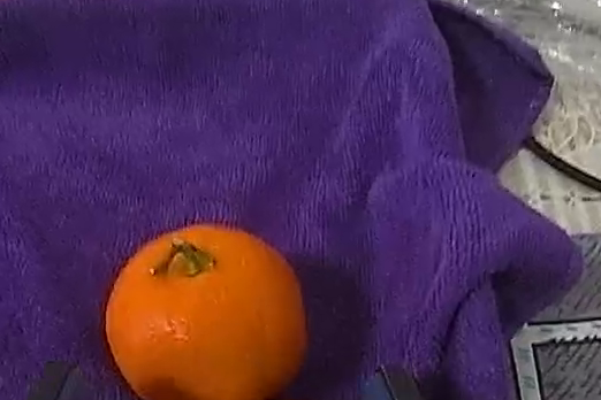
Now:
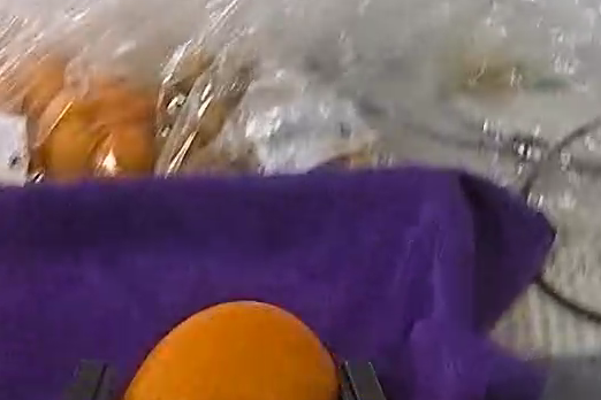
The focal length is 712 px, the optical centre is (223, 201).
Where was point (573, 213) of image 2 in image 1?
[569, 68]
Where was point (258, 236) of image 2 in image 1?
[152, 68]
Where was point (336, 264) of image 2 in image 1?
[259, 105]
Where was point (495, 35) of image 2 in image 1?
out of view
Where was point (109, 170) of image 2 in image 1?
out of view
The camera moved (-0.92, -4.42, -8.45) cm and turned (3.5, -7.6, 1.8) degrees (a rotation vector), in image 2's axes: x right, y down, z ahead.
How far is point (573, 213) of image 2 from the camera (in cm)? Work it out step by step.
In image 1: (569, 68)
Lens distortion: too large to triangulate
Depth by eye ≈ 30.3 cm
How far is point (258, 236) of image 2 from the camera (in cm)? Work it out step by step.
In image 1: (152, 68)
Lens distortion: small
With the camera's turn undone = (152, 68) rotated by (-3.5, 7.6, -1.8) degrees = (244, 114)
Shift in y = 114 − 236 = -122 px
Pixels from centre = 114 − 201 = -87 px
Depth = (focal length × move down − pixels from centre × move ahead) / shift = (712 × (-4.42) − (-87) × (-8.45)) / (-122) = (-3147.04 − 735.15) / (-122) = -3882.19 / (-122) = 31.8 cm
